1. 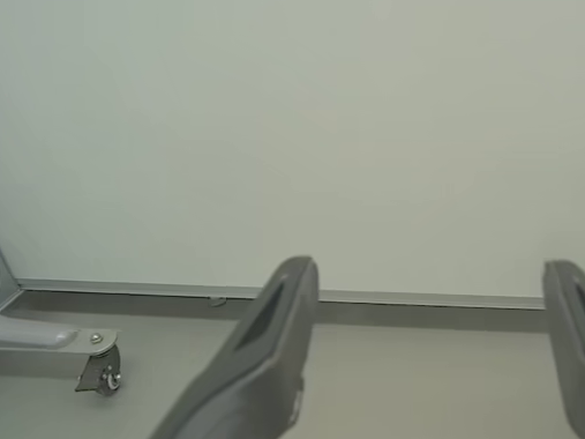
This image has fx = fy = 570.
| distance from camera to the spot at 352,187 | 71.2 centimetres. |
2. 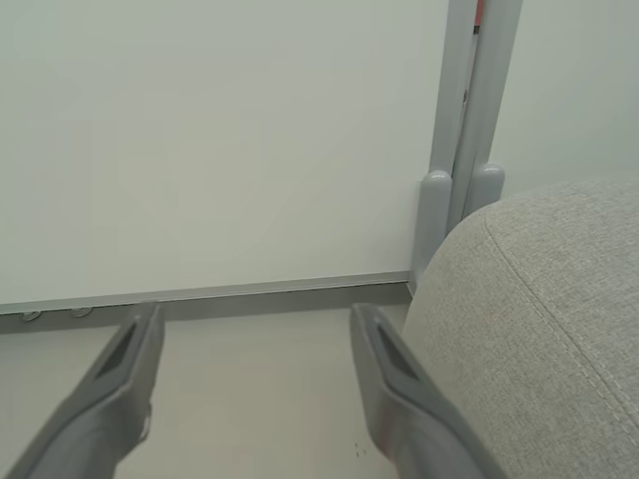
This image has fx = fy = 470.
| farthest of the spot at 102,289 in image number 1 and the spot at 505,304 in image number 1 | The spot at 102,289 in image number 1. |
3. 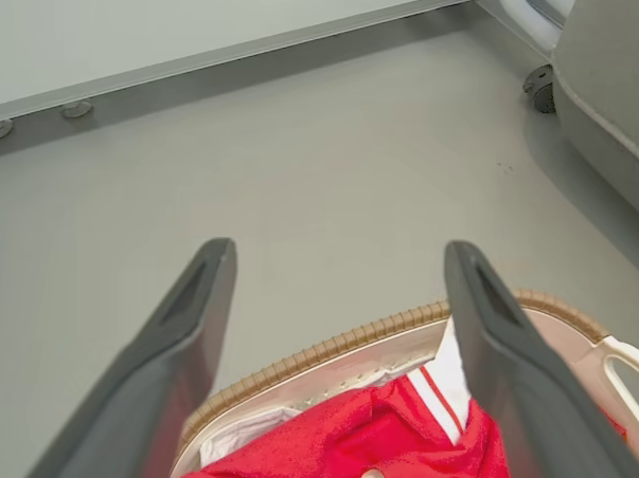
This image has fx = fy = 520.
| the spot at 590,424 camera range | 6.6 centimetres. |
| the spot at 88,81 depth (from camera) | 56.0 centimetres. |
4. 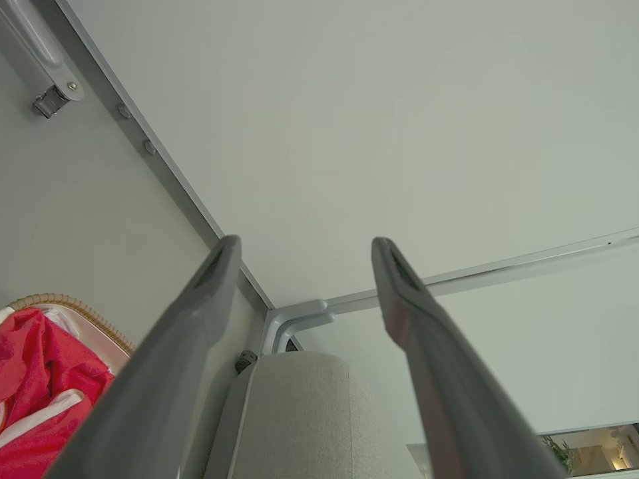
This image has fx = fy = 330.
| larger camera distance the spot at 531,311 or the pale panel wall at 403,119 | The spot at 531,311. |
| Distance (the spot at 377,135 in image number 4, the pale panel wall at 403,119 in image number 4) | 5.5 centimetres. |
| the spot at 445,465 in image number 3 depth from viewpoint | 29.6 centimetres. |
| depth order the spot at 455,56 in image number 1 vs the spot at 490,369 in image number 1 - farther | The spot at 490,369 in image number 1. |
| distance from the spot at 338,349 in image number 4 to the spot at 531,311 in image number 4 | 57.8 centimetres. |
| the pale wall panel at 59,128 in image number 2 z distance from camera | 54.7 centimetres. |
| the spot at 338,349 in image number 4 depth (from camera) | 110.3 centimetres. |
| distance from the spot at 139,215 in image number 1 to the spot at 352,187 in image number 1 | 30.4 centimetres. |
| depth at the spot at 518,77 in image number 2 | 60.7 centimetres. |
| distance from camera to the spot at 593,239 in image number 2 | 31.2 centimetres. |
